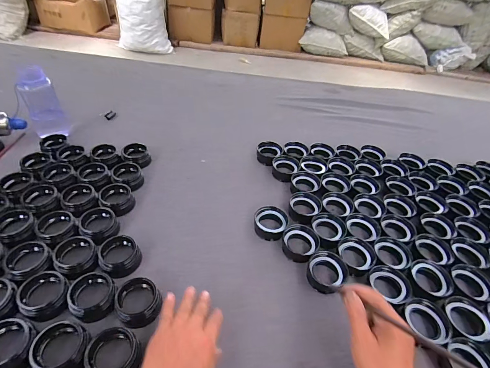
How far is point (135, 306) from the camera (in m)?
0.409
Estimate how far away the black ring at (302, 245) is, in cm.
54.2
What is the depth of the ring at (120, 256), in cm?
47.9
